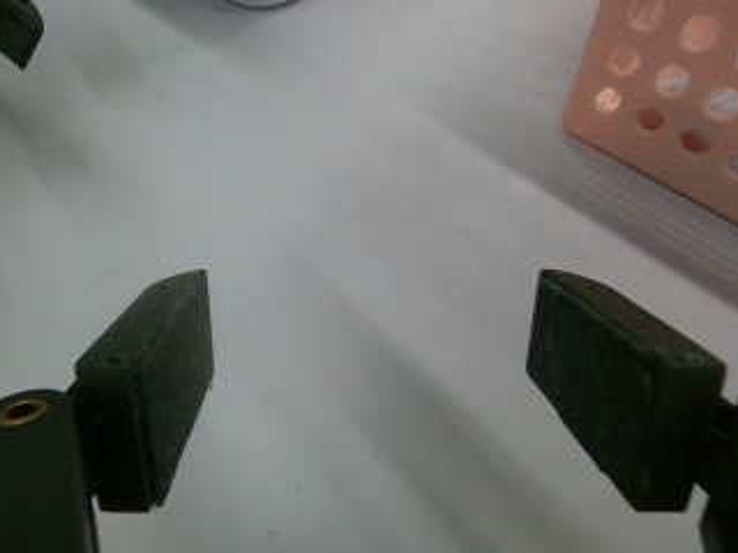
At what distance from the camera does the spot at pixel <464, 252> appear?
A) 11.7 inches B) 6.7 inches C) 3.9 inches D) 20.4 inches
B
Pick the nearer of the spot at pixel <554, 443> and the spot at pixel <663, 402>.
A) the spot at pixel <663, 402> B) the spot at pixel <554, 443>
A
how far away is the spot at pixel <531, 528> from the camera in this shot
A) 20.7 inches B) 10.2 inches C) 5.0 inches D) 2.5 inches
C
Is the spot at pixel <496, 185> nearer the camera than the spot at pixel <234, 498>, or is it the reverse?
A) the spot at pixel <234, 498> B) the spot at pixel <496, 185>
A
